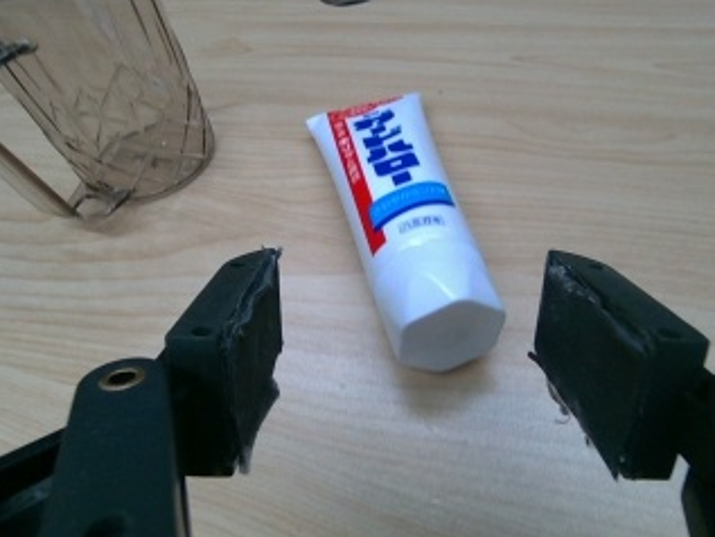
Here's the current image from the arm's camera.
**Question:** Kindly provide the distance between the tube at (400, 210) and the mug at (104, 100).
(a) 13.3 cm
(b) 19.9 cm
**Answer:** a

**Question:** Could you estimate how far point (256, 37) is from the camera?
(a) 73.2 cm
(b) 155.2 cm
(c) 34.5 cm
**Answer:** c

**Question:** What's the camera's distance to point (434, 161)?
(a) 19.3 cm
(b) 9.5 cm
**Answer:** a

